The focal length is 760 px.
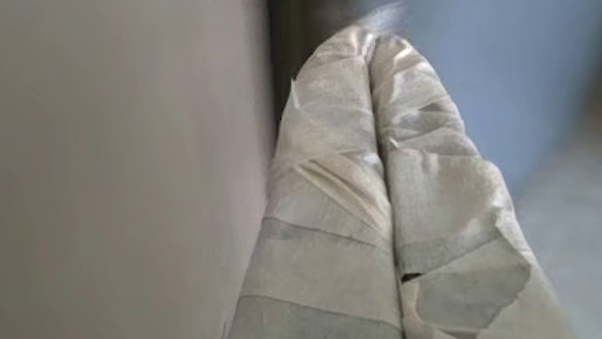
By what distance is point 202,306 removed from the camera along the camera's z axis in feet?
2.972

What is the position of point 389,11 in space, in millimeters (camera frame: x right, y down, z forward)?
(71, -132, 625)

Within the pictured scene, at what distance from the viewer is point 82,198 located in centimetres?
62.6

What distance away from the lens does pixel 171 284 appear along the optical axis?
0.819 metres

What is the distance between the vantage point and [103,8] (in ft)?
1.696

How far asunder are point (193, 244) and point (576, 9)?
1.845ft

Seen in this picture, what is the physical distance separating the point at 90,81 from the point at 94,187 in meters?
0.111

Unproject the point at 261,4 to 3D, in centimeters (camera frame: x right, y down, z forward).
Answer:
(-3.5, -14.1, 64.0)

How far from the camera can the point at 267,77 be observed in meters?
0.717

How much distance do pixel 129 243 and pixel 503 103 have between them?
1.658 ft

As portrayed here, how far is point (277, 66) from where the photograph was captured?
730 mm

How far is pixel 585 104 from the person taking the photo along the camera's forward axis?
1.281 meters

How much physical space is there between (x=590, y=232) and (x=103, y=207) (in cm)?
88.6

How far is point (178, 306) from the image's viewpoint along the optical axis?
86.2 cm

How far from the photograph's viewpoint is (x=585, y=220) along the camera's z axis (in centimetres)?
127.7

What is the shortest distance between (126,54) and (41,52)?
2.89 inches

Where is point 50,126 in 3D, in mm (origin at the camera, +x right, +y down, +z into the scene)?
(-180, -32, 549)
